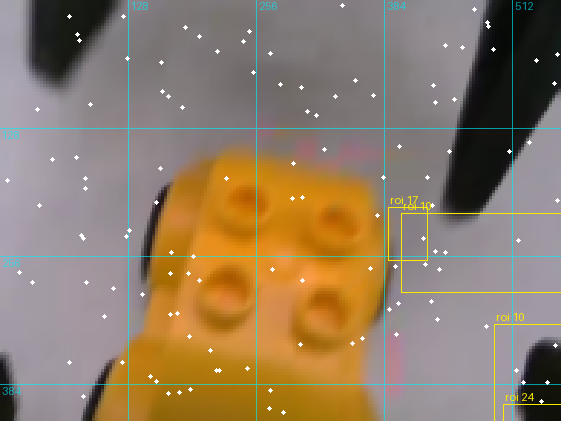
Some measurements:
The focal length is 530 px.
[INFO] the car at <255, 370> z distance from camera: 9 centimeters
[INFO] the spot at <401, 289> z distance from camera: 16 centimeters
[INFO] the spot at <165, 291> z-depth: 12 centimeters
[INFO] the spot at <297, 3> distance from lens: 22 centimeters
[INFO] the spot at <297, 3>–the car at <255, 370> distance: 18 centimeters
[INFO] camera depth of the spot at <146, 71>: 19 centimeters
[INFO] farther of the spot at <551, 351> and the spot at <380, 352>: The spot at <380, 352>
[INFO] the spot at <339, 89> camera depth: 20 centimeters
